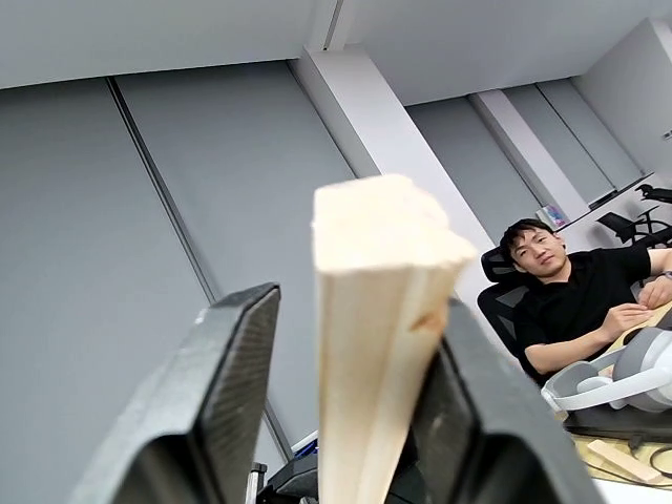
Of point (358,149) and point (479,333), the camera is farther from point (358,149).
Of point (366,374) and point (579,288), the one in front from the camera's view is point (366,374).
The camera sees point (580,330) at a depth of 108 centimetres.
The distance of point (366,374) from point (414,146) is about 203 centimetres.
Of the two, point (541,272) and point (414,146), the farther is point (414,146).
